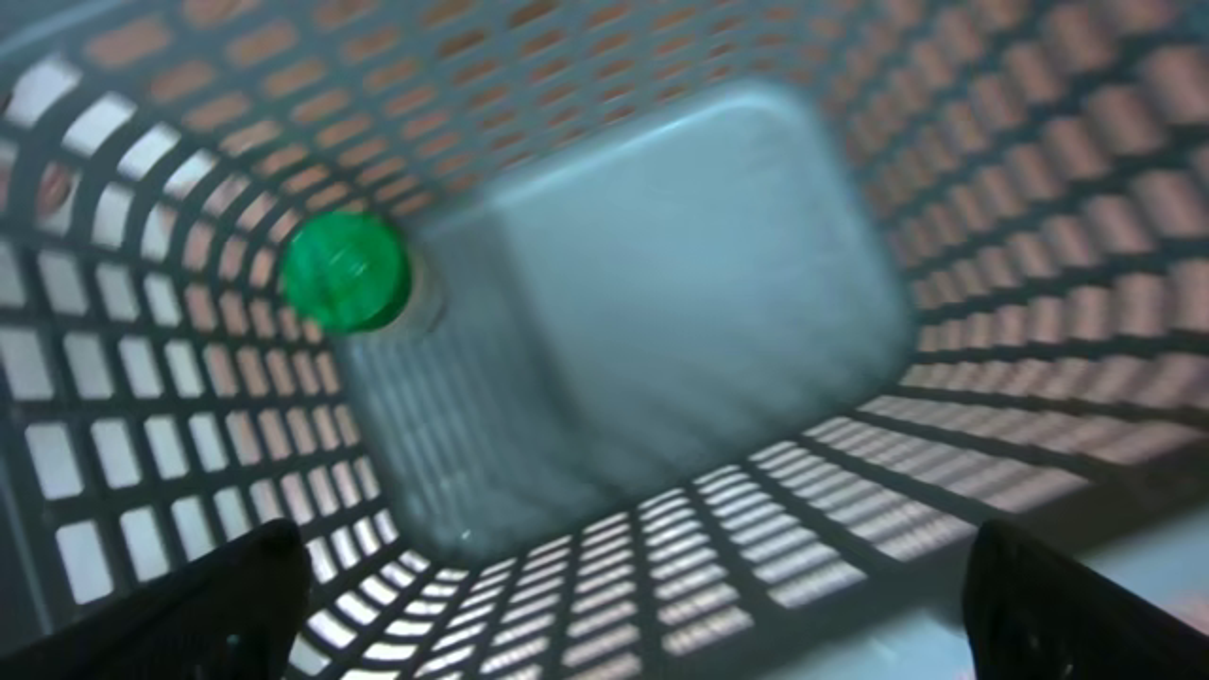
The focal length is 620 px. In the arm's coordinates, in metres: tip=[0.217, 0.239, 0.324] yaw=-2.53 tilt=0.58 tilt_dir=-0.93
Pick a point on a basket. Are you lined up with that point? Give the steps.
Basket: pixel (971, 133)
Going straight down, the gripper lands at: (612, 454)
Offset right in the picture ≈ 0.168 m
Offset up in the picture ≈ 0.157 m
Picture right, in the arm's axes = (cos(yaw), sin(yaw)) = (cos(-2.53), sin(-2.53)) = (-0.819, -0.574)
Picture up, in the arm's axes = (-sin(yaw), cos(yaw)) = (0.574, -0.819)
Move = offset right × picture right + offset up × picture up = 0.168 × (-0.819, -0.574) + 0.157 × (0.574, -0.819) = (-0.047, -0.225) m
Goal = tip + move = (0.217, 0.239) + (-0.047, -0.225) = (0.170, 0.014) m
Distance to move = √((-0.047)² + (-0.225)²) = 0.230 m
Lined up (within 0.02 m)? 0.230 ≥ 0.02, so no
